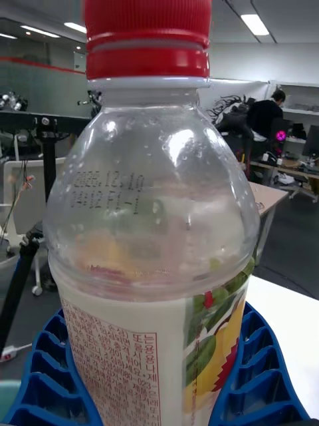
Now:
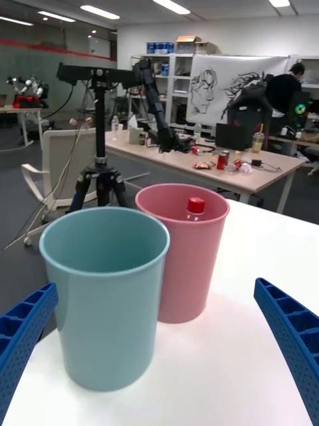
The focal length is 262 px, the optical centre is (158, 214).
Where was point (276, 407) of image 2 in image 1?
out of view
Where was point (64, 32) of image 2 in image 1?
[47, 46]
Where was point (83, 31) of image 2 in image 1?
[67, 47]
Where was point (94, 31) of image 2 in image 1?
[78, 47]
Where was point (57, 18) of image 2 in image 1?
[40, 33]
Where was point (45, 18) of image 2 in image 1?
[28, 32]
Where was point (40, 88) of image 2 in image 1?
[19, 103]
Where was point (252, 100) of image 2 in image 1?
[233, 126]
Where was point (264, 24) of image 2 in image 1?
[245, 50]
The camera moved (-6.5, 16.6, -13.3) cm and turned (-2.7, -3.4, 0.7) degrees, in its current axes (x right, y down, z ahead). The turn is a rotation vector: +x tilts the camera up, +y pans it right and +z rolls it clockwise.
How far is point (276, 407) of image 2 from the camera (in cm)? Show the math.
In image 1: out of view, so can't triangulate
Depth by eye ≈ 36.5 cm
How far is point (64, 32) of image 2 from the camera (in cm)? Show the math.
In image 1: (47, 46)
Lens distortion: small
With the camera's turn undone = (47, 46) rotated by (2.7, 3.4, -0.7) degrees = (60, 34)
Parallax in x = 60 - 64 = -4 px, too small to triangulate
Depth by eye ≈ 629.5 cm
